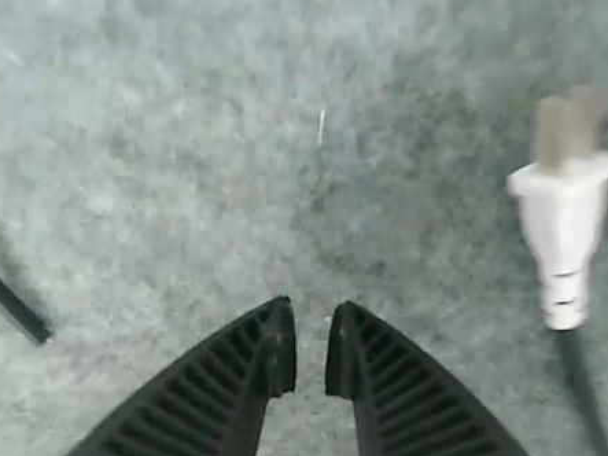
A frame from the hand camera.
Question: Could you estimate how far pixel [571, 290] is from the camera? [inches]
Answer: about 5.4 in

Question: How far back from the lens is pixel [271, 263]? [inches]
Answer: about 5.6 in

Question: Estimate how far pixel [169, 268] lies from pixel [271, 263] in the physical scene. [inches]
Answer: about 0.9 in

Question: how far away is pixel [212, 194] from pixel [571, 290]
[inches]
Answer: about 3.3 in

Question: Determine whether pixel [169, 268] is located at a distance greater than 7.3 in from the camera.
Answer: no

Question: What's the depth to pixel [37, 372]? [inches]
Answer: about 5.8 in

